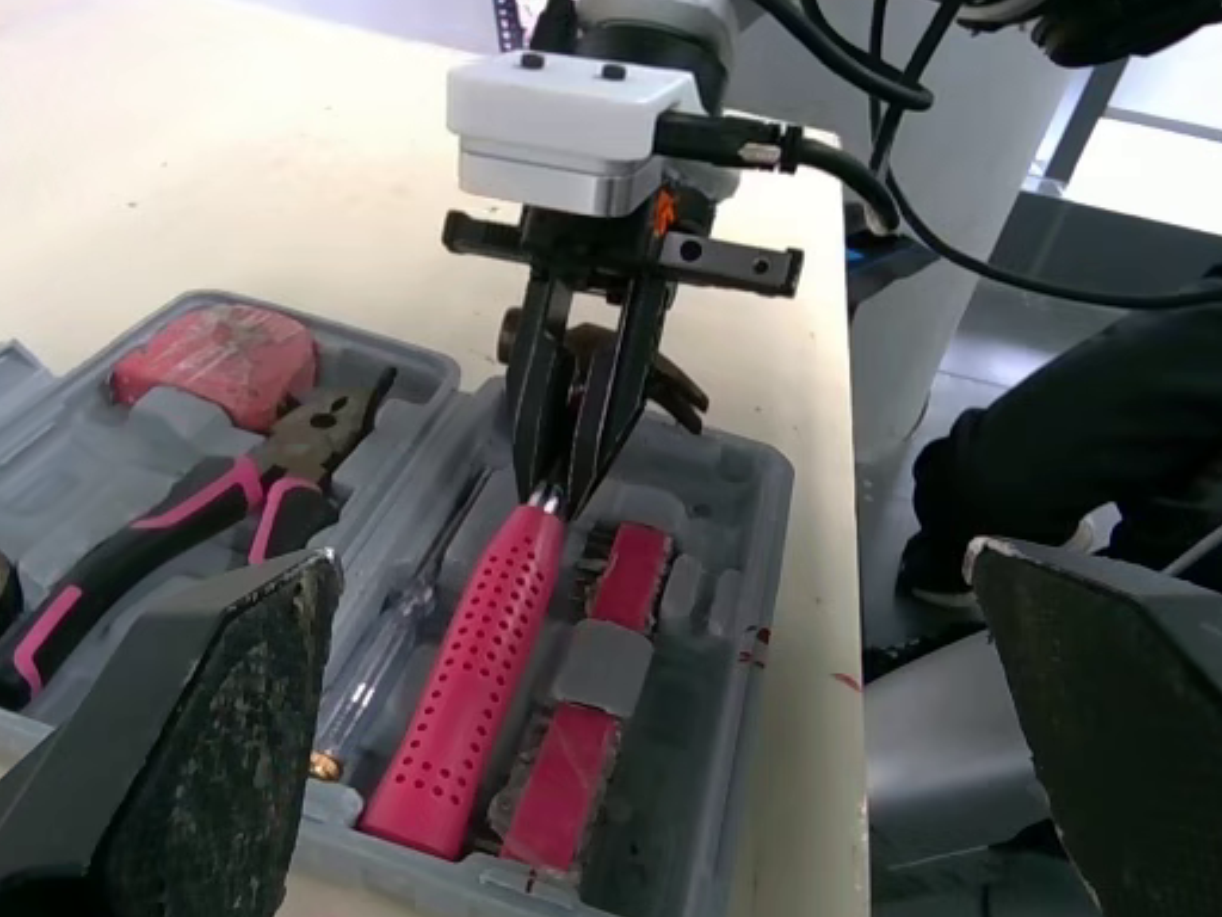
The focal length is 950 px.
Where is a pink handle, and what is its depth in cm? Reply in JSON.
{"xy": [421, 803], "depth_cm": 20.5}
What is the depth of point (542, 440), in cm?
27.9
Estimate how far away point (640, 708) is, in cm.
24.9
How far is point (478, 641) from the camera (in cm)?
24.0
